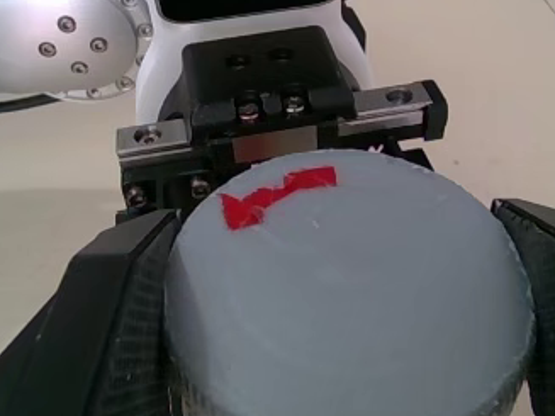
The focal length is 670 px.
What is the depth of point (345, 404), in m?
0.07
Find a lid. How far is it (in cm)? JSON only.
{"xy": [343, 284], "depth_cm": 8.3}
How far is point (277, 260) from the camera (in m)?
0.09
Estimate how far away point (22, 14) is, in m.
0.20
